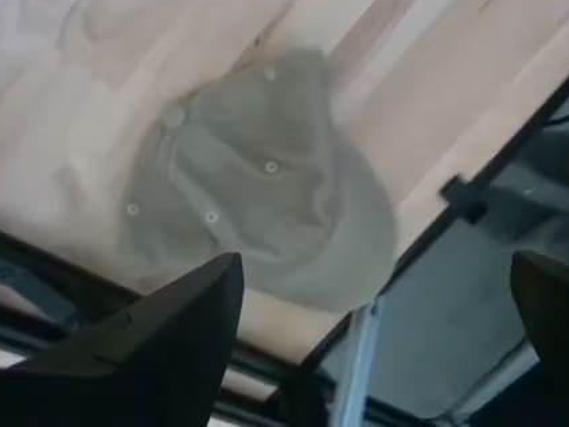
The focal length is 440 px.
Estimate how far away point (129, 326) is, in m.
0.069
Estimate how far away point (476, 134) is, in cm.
38.2
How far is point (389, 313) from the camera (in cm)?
43.4
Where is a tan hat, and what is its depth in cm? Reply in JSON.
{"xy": [254, 186], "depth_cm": 29.3}
